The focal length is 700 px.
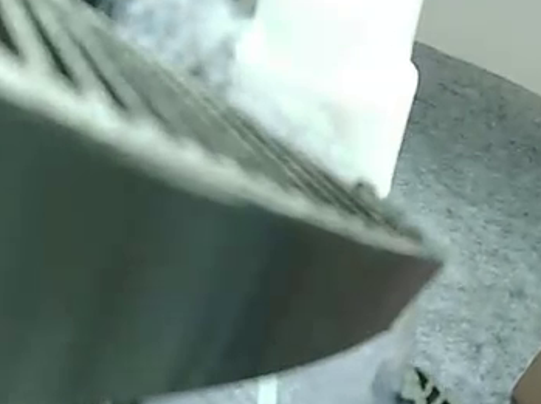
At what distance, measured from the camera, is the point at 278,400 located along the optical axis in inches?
4.07

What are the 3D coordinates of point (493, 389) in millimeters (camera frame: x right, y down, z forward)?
(83, 70, 261)

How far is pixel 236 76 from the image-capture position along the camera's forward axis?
0.084 m

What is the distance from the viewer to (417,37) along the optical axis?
46.0 cm

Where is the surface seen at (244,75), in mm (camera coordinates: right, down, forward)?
(-3, -15, 84)

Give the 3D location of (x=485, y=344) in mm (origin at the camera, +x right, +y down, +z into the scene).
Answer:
(85, 56, 278)

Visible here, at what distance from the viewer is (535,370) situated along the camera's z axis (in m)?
0.245

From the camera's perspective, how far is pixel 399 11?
0.078 meters

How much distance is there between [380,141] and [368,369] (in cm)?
3.9

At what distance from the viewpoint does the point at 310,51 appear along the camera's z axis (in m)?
0.080

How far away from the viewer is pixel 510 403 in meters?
0.258

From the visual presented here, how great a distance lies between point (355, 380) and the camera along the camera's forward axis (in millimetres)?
106

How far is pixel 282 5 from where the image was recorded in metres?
0.081
